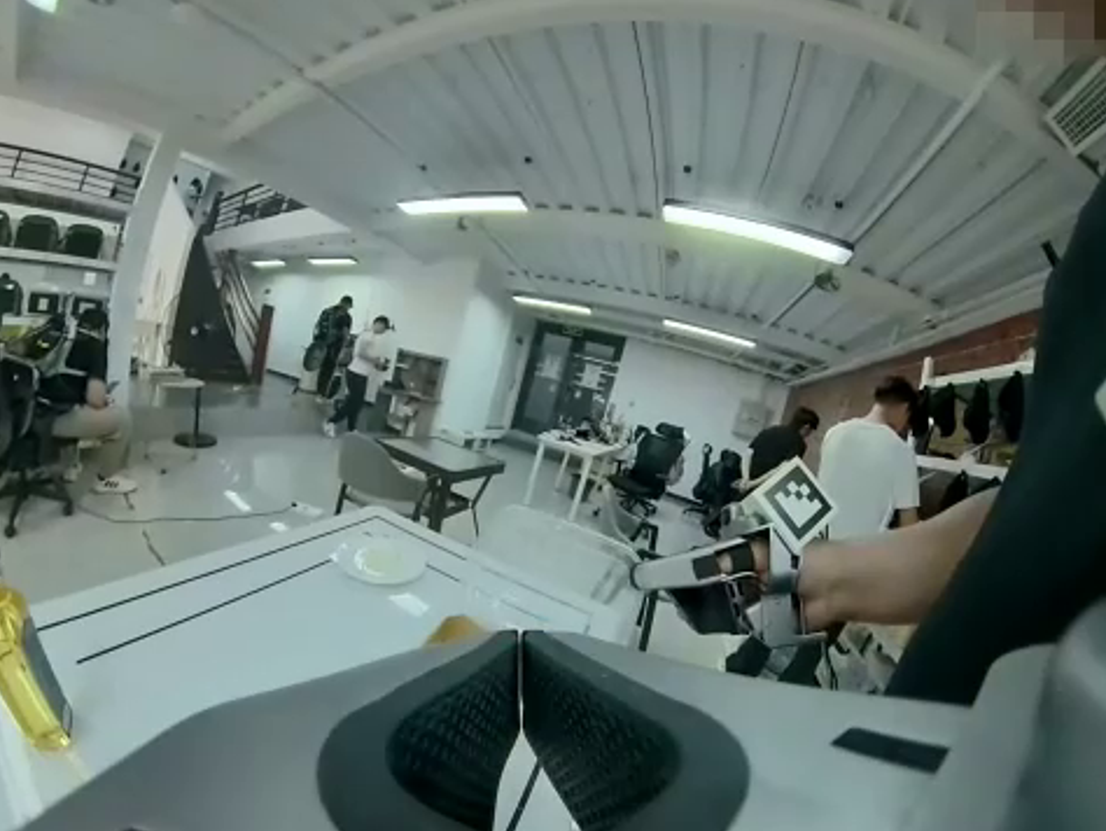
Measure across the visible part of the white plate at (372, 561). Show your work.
Real span ≈ 15.9 cm
Edge pixels: (334, 561), (425, 561)
Span in the image = 425 - 334 = 91 px
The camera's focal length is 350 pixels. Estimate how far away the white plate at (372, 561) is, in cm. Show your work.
Depth = focal length × real span / span in the image = 350 × 15.9 / 91 = 61.2 cm
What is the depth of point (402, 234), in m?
4.479
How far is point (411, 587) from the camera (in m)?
0.562
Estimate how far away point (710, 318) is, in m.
4.467
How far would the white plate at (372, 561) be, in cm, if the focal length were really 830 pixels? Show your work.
Depth = focal length × real span / span in the image = 830 × 15.9 / 91 = 145.0 cm
